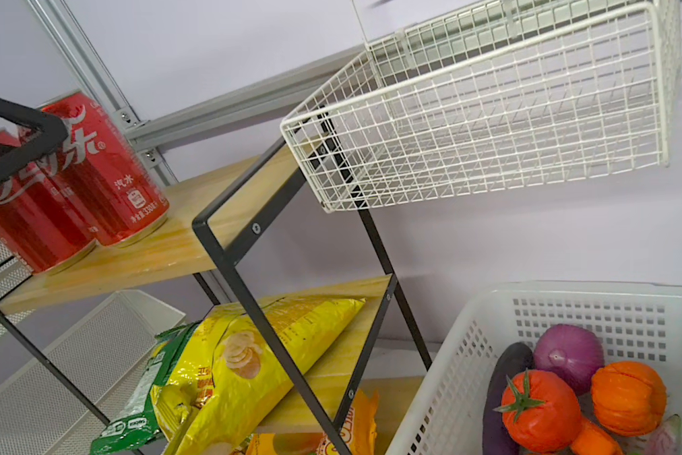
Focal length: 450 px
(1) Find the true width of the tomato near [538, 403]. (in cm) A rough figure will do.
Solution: 7 centimeters
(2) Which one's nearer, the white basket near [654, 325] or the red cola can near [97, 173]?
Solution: The red cola can
